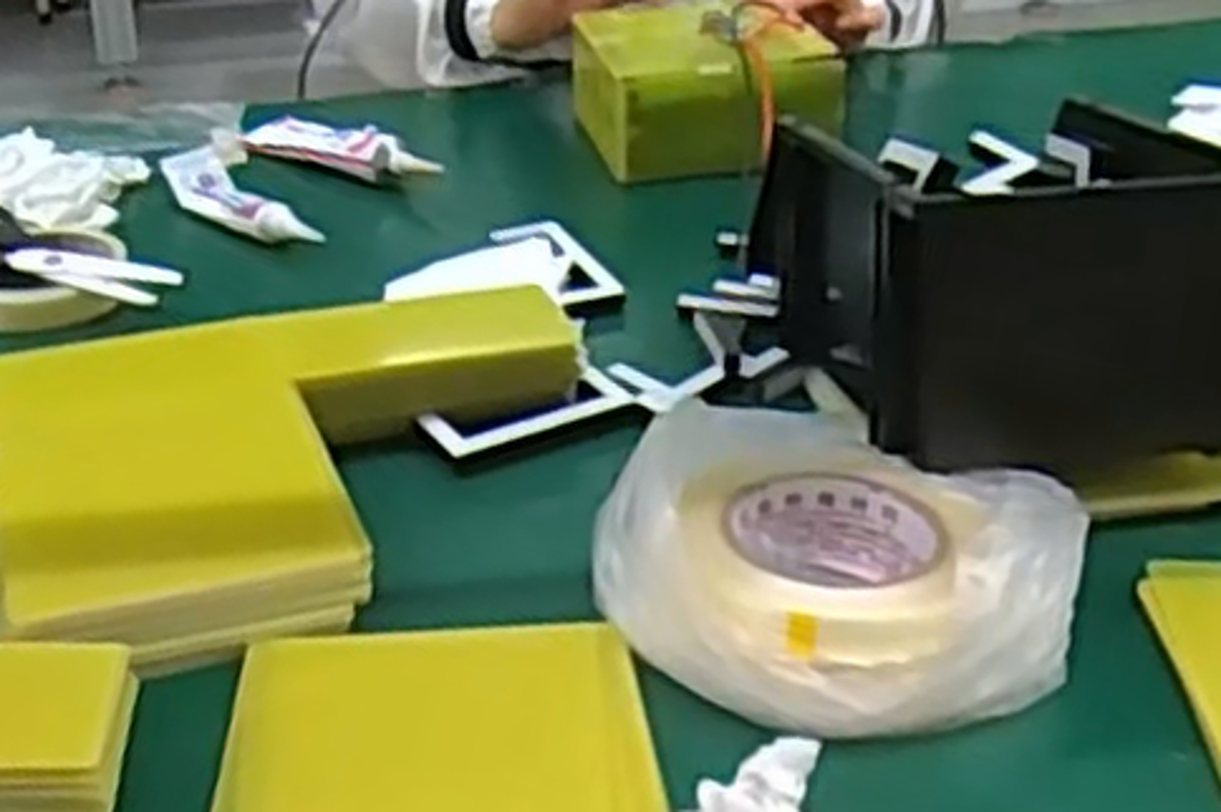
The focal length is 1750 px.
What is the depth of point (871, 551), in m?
0.65
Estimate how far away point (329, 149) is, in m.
1.13
